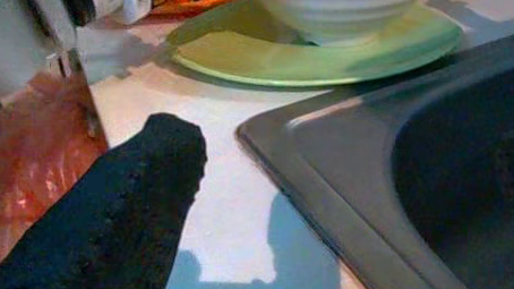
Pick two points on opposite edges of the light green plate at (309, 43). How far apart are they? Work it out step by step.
Physical size ~ 22.1 cm
Opposite edges: (168, 39), (452, 48)
Apparent size = sqrt((452 - 168)**2 + (48 - 39)**2) = 284 px
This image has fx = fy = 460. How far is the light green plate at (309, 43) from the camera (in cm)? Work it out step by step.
Distance from the camera = focal length * physical size / apparent size = 460 * 22.1 / 284 = 35.8 cm
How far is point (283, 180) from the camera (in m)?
0.224
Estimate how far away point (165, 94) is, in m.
0.311
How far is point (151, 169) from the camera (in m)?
0.076
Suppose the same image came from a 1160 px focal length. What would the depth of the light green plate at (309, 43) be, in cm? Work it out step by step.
Distance from the camera = focal length * physical size / apparent size = 1160 * 22.1 / 284 = 90.3 cm
